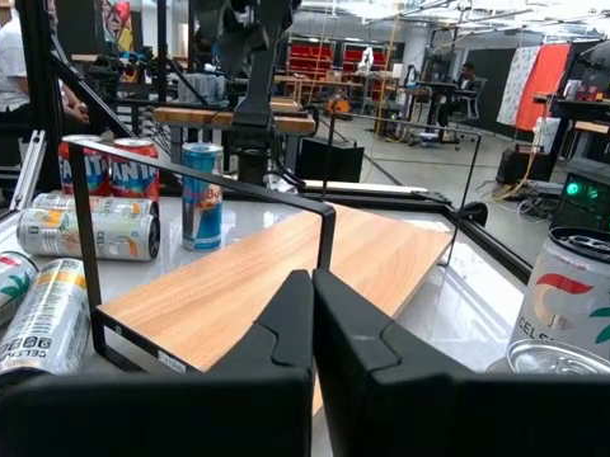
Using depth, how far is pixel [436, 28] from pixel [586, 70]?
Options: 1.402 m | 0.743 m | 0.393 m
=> 1.402 m
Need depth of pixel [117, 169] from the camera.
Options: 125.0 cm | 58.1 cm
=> 58.1 cm
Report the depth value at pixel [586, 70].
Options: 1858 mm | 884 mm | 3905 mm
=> 3905 mm
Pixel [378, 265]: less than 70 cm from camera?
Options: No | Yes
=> Yes
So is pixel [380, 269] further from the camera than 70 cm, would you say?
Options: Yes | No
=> No
